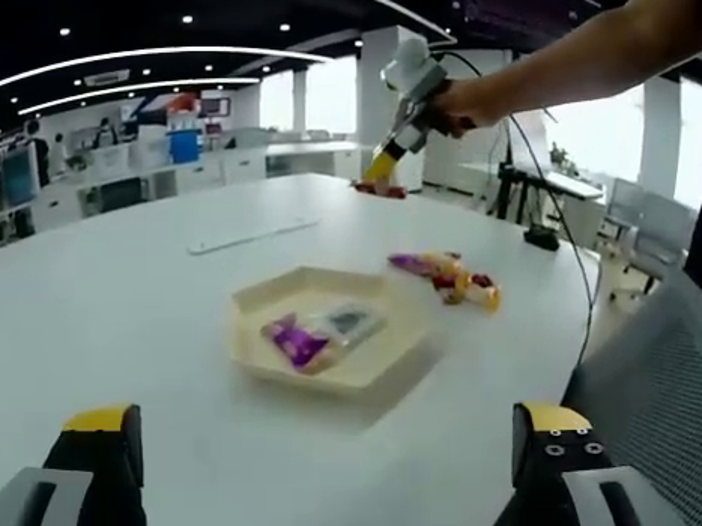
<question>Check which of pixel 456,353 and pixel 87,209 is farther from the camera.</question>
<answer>pixel 87,209</answer>
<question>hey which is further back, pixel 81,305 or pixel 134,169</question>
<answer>pixel 134,169</answer>
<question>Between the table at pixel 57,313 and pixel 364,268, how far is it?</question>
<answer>0.5 meters</answer>
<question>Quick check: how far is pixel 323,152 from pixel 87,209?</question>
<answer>2.4 meters</answer>
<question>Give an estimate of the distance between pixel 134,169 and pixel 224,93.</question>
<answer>4.3 meters</answer>
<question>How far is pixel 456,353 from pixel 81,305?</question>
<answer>0.5 meters</answer>
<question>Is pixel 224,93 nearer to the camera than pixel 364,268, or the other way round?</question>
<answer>pixel 364,268</answer>
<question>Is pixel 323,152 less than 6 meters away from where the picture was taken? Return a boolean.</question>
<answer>true</answer>
